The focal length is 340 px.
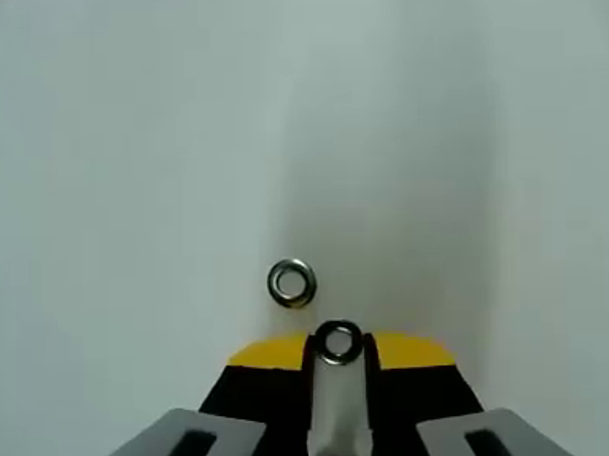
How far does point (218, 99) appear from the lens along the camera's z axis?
0.477 feet

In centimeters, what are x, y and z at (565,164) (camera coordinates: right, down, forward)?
(12.1, -2.6, 12.0)

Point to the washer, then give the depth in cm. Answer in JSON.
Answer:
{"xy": [291, 280], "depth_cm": 13.5}

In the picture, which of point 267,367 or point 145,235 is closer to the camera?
point 267,367

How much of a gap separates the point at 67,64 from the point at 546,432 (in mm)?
356

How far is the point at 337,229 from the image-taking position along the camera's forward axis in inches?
5.27

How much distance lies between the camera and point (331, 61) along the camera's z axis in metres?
0.139

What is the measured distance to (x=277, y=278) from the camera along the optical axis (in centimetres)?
13.6

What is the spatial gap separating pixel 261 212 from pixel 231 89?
0.060 metres

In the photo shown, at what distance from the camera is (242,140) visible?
0.142m

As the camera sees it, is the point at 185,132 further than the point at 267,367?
Yes

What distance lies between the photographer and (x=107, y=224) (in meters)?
0.150

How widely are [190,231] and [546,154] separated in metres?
0.165

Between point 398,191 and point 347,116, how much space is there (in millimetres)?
38

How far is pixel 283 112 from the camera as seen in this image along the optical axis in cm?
14.0

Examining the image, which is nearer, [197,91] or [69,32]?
[197,91]

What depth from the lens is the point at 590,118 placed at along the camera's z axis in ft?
0.388

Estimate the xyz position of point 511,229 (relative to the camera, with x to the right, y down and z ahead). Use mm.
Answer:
(87, 3, 123)

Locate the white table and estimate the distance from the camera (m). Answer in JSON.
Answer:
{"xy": [331, 70], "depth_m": 0.139}
